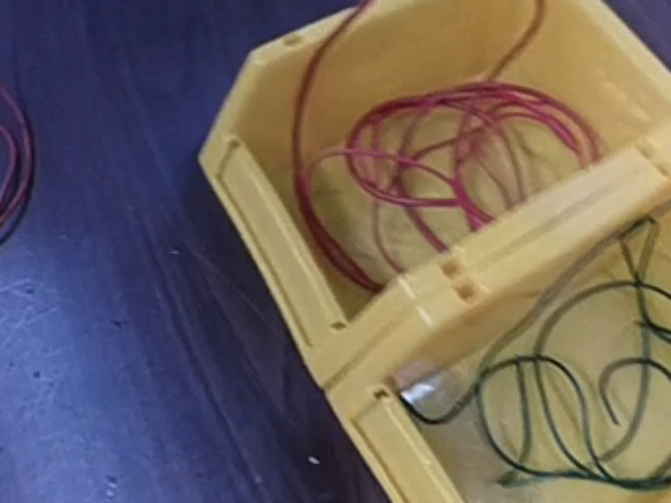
Q1. depth check: the point at 164,502 vs the point at 136,258, which is farther
A) the point at 164,502
B) the point at 136,258
A1. B

Q2. In terms of distance to the camera, which is greater: the point at 75,468 or the point at 191,128?
A) the point at 191,128
B) the point at 75,468
A2. A

Q3. Find the depth of the point at 378,150.
A) 311 mm
B) 218 mm
A3. A

Q4. How distant is the point at 378,150 from the point at 191,128?
A) 101 mm
B) 72 mm
A4. A

Q5. What distance is there between the point at 136,258 and the point at 422,111?
A) 153 mm
B) 102 mm
A5. A

